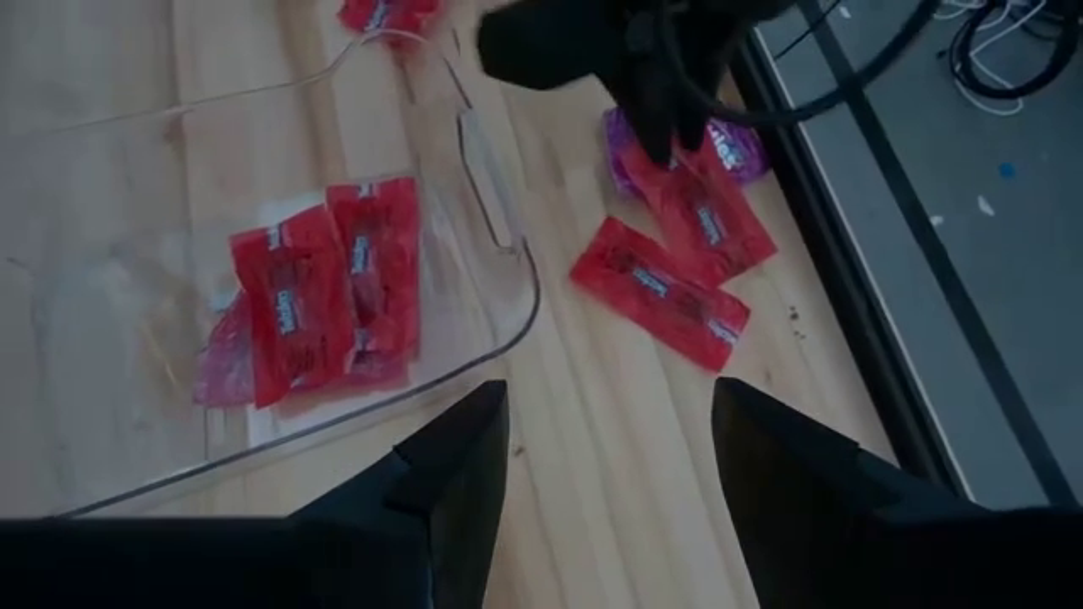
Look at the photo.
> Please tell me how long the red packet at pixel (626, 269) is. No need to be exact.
111 mm
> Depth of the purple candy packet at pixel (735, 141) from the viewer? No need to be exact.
388 mm
